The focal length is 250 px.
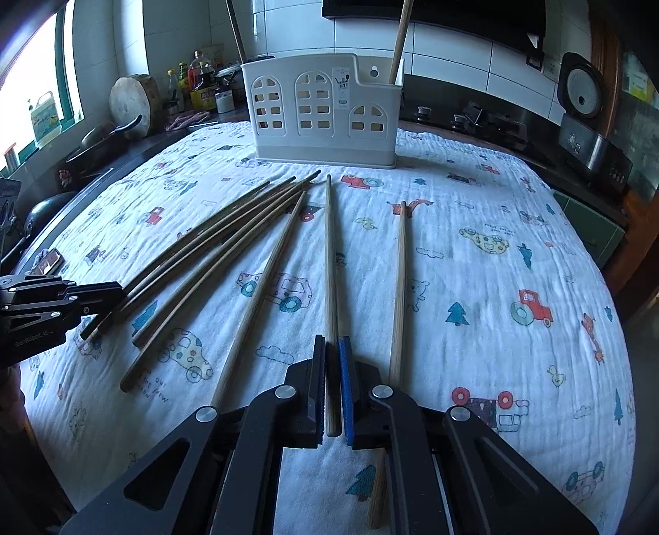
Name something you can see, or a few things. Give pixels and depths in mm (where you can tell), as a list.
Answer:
- chopstick (398, 41)
- rice cooker (581, 89)
- round wooden block (134, 101)
- cloth (494, 255): 180 mm

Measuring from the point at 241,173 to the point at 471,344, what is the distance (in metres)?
0.301

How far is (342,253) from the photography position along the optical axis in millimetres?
180

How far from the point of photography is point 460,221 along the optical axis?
0.208 m

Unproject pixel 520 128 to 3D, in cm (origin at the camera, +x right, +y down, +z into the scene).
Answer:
(63.0, -49.9, 53.5)

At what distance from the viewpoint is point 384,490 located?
81 millimetres

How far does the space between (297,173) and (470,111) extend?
792mm

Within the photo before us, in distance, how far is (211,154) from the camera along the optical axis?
1.157 ft

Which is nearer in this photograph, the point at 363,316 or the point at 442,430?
the point at 442,430

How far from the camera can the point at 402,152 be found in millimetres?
325

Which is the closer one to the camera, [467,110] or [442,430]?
[442,430]

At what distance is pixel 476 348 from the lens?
128 mm

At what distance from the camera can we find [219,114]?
2.319 feet

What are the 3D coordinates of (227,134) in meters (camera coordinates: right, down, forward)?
(-0.212, -0.307, 0.439)

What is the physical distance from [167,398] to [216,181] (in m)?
0.255

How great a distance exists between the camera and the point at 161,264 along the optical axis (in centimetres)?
17.7

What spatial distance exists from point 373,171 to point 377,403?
0.265m

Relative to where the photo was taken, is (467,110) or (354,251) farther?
(467,110)
